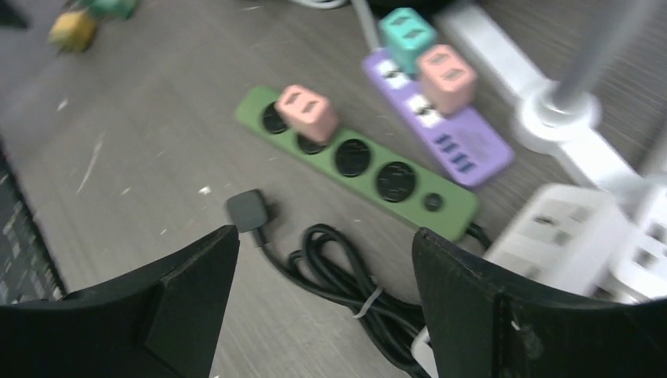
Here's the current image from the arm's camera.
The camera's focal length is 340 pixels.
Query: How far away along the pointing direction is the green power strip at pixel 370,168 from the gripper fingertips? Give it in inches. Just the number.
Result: 4.9
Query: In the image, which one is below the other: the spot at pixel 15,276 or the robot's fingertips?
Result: the spot at pixel 15,276
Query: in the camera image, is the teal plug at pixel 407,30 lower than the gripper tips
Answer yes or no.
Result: no
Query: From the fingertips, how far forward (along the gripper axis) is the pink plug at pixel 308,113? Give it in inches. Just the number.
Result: 5.6
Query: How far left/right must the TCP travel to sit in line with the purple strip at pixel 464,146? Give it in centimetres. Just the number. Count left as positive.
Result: -11.5
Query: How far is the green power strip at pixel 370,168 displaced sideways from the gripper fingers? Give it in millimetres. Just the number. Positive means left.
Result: -39
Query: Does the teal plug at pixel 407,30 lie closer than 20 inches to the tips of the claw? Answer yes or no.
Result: yes
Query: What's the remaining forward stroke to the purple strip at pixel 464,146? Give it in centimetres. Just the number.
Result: 12.8
